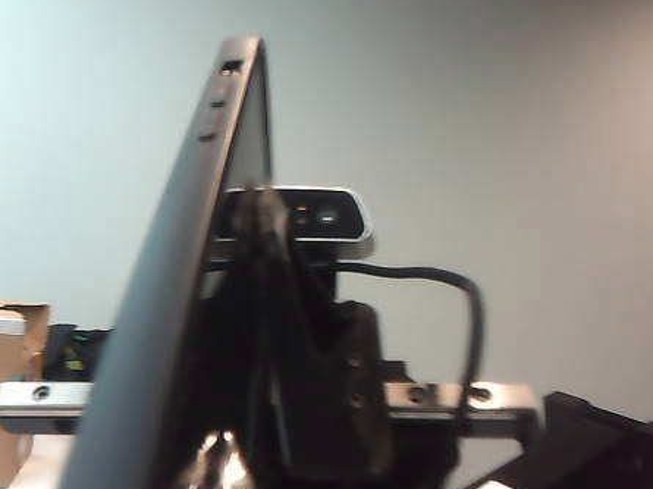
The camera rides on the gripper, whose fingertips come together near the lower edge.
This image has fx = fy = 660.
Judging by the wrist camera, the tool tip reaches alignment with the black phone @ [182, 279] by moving up.
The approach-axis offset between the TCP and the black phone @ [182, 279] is 1.2 cm.
